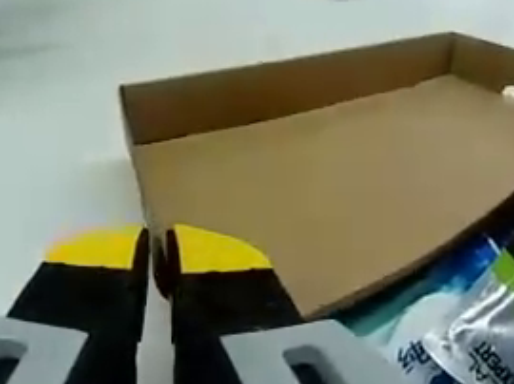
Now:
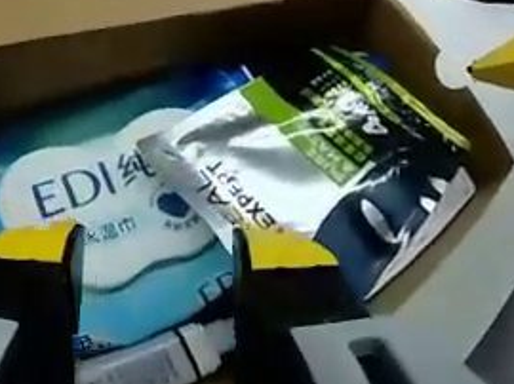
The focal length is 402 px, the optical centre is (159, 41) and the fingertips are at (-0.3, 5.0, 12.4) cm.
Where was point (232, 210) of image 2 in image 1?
[490, 381]
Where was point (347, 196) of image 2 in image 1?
out of view
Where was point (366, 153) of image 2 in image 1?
out of view
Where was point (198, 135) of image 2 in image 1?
[466, 321]
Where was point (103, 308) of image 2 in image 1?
out of view
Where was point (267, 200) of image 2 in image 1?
out of view
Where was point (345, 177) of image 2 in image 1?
out of view
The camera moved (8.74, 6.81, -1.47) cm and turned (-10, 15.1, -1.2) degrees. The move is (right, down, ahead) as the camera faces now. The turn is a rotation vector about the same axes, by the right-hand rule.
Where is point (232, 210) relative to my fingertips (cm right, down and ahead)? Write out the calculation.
Match in image 1: (490, 381)
Lens distortion: too large to triangulate
Estimated depth ≈ 15.3 cm
Right of the camera ≈ 3.0 cm
Down from the camera ≈ 6.9 cm
Offset = (right, down, depth) - fingertips = (3.0, 6.9, 15.3) - (-0.3, 5.0, 12.4) = (3.3, 1.9, 2.9) cm
Between the fingers? no
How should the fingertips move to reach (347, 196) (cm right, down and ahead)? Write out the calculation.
Match in image 1: out of view, so can't triangulate
Estimated depth ≈ 15.6 cm
Right of the camera ≈ 8.4 cm
Down from the camera ≈ 6.9 cm
Offset = (right, down, depth) - fingertips = (8.4, 6.9, 15.6) - (-0.3, 5.0, 12.4) = (8.7, 1.9, 3.2) cm
Between the fingers? no
